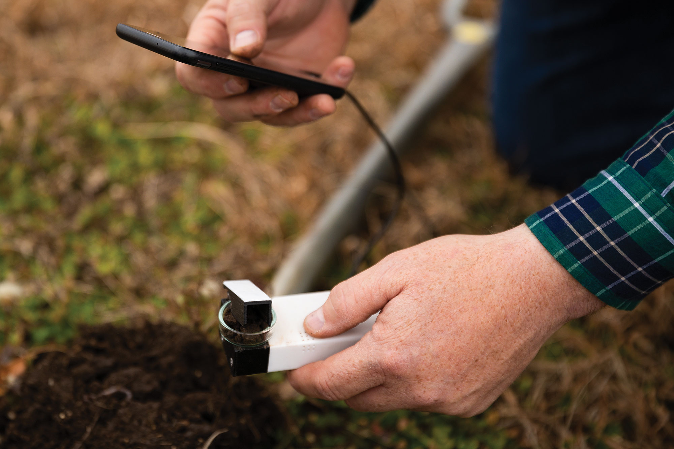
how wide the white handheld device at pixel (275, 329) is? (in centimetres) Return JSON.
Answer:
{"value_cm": 4.4}
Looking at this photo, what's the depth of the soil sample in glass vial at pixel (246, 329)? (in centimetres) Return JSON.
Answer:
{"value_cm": 39.7}
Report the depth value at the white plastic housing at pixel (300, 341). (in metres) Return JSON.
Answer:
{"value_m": 0.411}
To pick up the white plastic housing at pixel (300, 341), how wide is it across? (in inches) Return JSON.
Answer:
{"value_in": 1.6}
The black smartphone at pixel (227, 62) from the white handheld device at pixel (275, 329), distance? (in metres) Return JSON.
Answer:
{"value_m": 0.159}
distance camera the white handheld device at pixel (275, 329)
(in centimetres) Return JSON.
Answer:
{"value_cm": 41.2}
